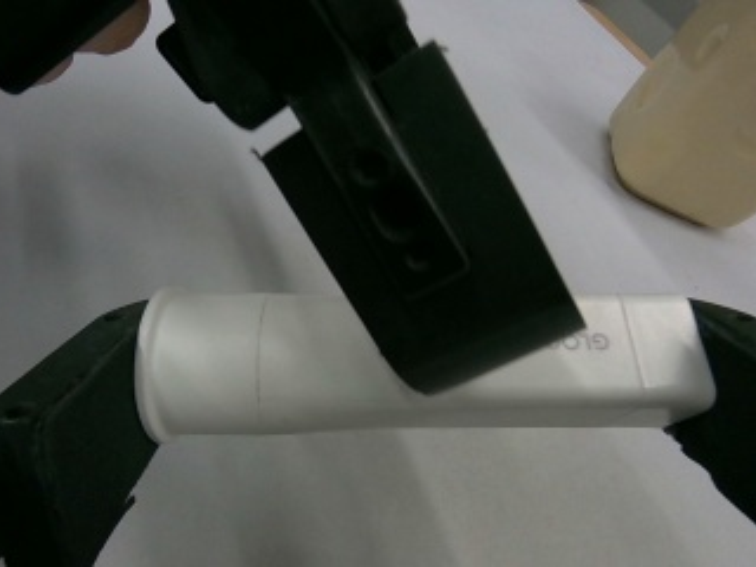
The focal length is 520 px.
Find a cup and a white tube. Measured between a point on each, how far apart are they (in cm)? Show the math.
Cup: pixel (740, 107), depth ≈ 23.5 cm
White tube: pixel (341, 360), depth ≈ 7.1 cm
Offset in the image plane ≈ 19.8 cm
Depth offset = 23.5 − 7.1 = 16.4 cm
Distance = √(offset in the image plane² + depth offset²) = √(19.8² + 16.4²) = 25.7 cm
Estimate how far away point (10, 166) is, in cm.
16.6
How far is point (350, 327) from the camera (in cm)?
7.3
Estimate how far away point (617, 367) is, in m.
0.07
